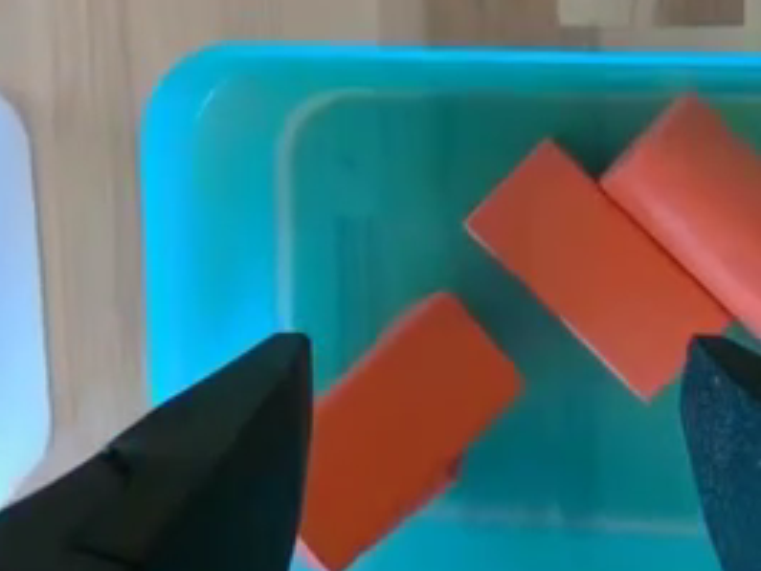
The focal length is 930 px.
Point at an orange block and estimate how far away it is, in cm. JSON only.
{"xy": [552, 228], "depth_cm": 20.9}
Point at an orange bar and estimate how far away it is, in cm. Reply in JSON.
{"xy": [432, 385], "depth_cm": 20.8}
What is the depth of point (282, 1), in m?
0.24
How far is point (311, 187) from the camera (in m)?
0.24
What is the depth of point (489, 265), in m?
0.24
